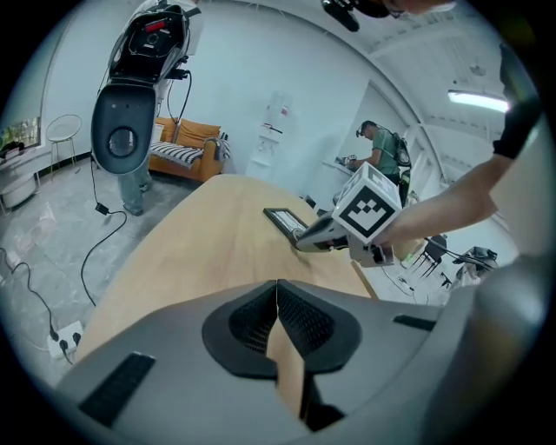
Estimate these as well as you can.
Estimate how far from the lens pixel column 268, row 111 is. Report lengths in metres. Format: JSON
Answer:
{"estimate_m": 1.231}
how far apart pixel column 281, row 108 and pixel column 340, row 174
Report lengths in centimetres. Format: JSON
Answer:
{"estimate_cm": 105.9}
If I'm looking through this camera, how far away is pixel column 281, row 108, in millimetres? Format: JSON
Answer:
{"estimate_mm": 1198}
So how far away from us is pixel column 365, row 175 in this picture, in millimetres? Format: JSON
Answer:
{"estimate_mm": 134}
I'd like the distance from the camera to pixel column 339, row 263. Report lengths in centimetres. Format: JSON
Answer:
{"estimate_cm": 33.6}
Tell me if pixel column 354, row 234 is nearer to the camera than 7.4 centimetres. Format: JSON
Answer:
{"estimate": false}
